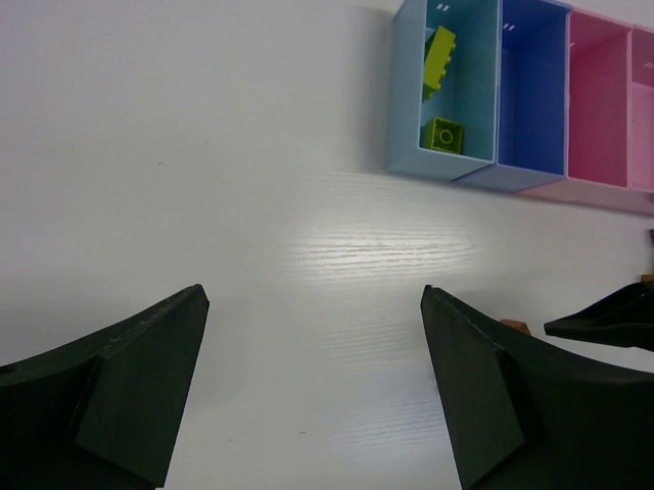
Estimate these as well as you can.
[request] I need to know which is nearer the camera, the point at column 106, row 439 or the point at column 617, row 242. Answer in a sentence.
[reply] Checking the point at column 106, row 439 against the point at column 617, row 242, the one with less depth is the point at column 106, row 439.
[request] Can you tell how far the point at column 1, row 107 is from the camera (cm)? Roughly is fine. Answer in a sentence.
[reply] The z-distance from the camera to the point at column 1, row 107 is 31 centimetres.
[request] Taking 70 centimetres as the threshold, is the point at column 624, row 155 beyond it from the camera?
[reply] Nope
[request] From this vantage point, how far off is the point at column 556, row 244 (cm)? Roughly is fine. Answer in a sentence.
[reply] The point at column 556, row 244 lies at roughly 44 centimetres from the camera.
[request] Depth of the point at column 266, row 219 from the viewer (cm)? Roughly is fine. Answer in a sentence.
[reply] The point at column 266, row 219 lies at roughly 36 centimetres from the camera.
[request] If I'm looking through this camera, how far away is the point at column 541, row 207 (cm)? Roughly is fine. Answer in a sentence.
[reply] The estimated depth of the point at column 541, row 207 from the camera is 44 centimetres.
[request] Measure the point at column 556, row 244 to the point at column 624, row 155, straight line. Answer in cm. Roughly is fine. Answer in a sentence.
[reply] From the point at column 556, row 244 to the point at column 624, row 155 it is 11 centimetres.
